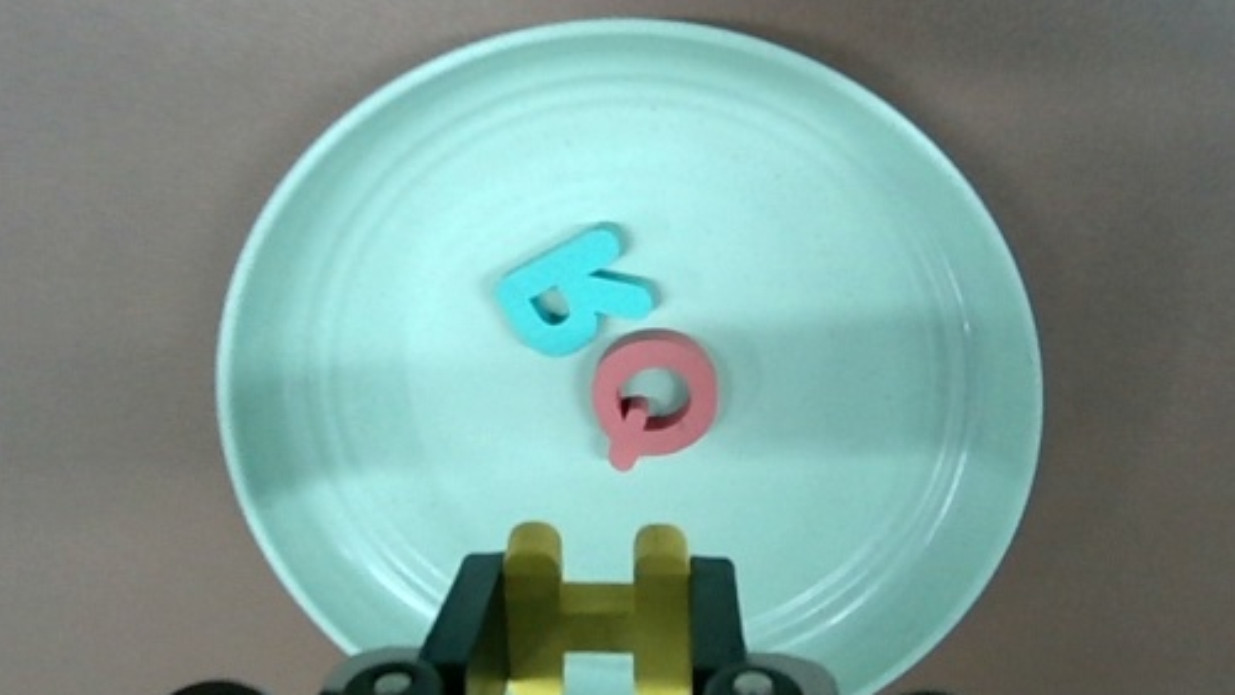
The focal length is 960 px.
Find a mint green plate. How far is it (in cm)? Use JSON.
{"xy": [804, 232], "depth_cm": 23.6}
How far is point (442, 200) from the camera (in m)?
0.235
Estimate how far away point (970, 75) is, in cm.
22.8
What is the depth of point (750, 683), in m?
0.118
